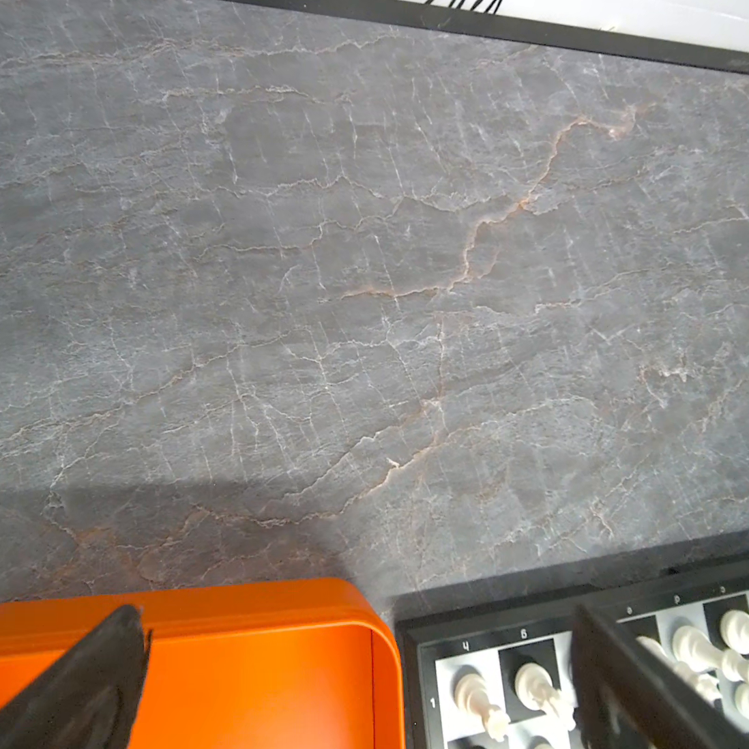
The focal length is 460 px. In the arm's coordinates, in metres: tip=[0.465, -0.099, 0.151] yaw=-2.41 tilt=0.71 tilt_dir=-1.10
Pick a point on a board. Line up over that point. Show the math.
Board: at (491, 628)
Spot straight below the gripper: (294, 538)
Error right in the picture ≈ 0.096 m
Error up in the picture ≈ -0.041 m
Picture right, in the arm's axes = (cos(yaw), sin(yaw)) = (cos(-2.41), sin(-2.41)) = (-0.744, -0.668)
Picture up, in the arm's axes = (-sin(yaw), cos(yaw)) = (0.668, -0.744)
Move = error right * picture right + error up * picture up = 0.096 * (-0.744, -0.668) + (-0.041) * (0.668, -0.744) = (-0.099, -0.034) m
Target = tip + move = (0.465, -0.099) + (-0.099, -0.034) = (0.366, -0.133) m
Length of the move = sqrt((-0.099)^2 + (-0.034)^2) = 0.105 m
Lined up already (within 0.02 m)? 0.105 >= 0.02, so no
